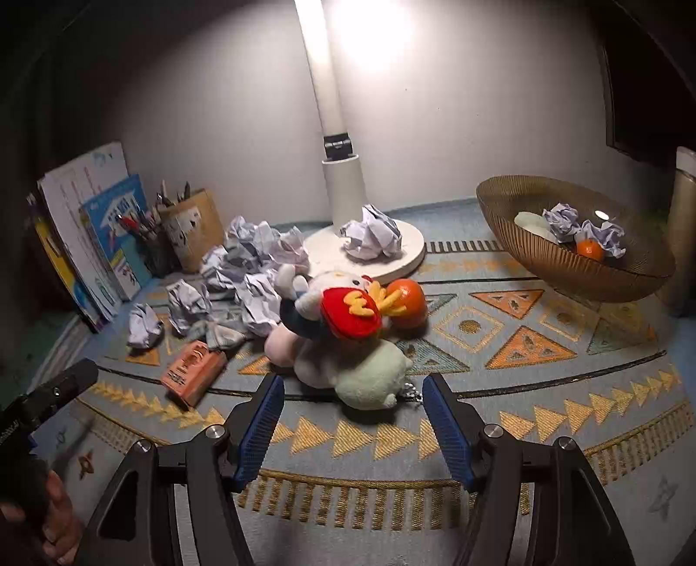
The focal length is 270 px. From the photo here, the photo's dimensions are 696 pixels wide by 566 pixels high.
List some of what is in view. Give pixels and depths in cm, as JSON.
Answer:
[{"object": "plush toy", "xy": [344, 331], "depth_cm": 15.2}, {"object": "bowl", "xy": [570, 261], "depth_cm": 15.4}, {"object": "box", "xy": [194, 375], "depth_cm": 19.3}]

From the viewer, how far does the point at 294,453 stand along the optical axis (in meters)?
0.15

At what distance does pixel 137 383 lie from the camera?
0.719 feet

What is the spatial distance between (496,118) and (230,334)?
1.426ft

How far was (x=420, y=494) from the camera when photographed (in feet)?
0.40

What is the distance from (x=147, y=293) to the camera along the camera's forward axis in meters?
0.38

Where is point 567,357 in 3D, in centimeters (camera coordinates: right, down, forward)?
(17.5, 4.0, 16.2)

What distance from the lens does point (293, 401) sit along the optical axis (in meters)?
0.19

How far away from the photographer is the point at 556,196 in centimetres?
30.0

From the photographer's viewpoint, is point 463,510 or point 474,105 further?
point 474,105

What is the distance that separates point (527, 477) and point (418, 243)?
10.76 inches

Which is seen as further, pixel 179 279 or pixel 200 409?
pixel 179 279

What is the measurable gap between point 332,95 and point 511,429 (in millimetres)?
352

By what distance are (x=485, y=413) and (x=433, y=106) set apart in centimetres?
36.8

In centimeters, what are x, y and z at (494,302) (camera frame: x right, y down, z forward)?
(13.4, -0.5, 22.7)

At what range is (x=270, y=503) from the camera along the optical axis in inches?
4.99

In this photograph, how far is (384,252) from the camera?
0.887 ft

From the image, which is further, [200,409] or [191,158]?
[191,158]
